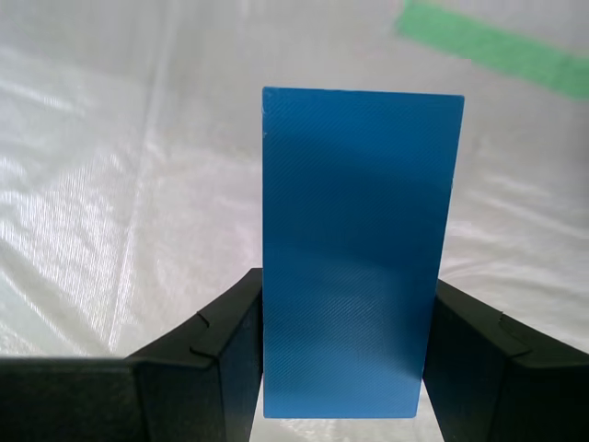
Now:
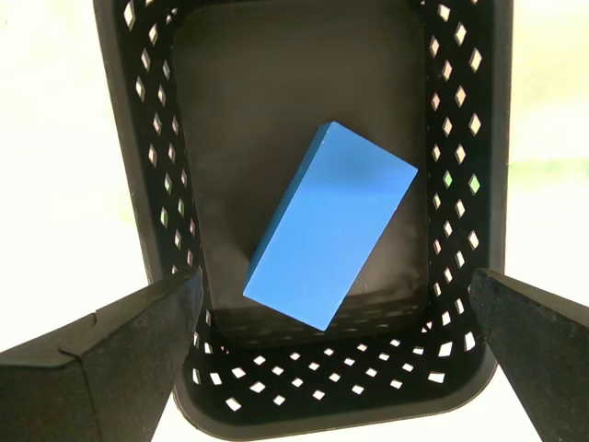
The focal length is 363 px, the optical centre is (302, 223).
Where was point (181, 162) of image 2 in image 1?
out of view
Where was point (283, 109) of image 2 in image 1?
out of view
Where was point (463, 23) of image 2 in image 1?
out of view
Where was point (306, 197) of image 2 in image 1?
out of view
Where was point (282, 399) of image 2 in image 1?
out of view
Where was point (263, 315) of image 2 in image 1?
out of view
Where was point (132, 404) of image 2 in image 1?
on the gripper
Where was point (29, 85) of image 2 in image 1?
out of view
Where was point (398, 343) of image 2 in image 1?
out of view
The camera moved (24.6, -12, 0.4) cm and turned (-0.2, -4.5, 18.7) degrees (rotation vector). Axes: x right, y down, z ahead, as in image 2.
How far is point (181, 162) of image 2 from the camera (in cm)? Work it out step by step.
Same point in image 1: out of view, so can't triangulate
Estimated depth: about 16.9 cm
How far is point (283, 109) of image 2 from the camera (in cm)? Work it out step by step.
Same point in image 1: out of view, so can't triangulate
Estimated depth: about 17.7 cm
